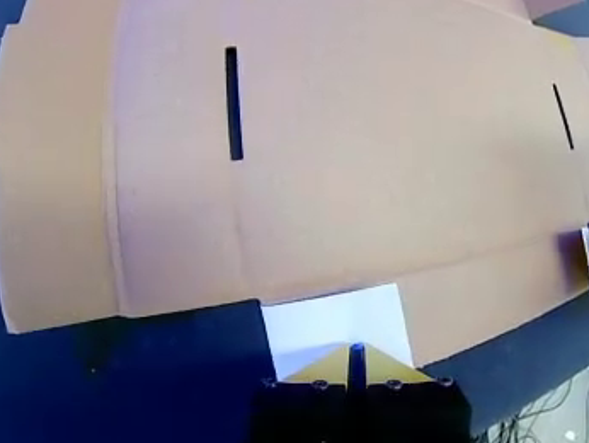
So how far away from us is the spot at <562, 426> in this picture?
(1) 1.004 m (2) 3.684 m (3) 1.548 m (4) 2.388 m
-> 1
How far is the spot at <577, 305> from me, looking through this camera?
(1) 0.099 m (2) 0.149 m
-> 2
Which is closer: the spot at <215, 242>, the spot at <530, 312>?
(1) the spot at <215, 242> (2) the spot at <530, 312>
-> 1
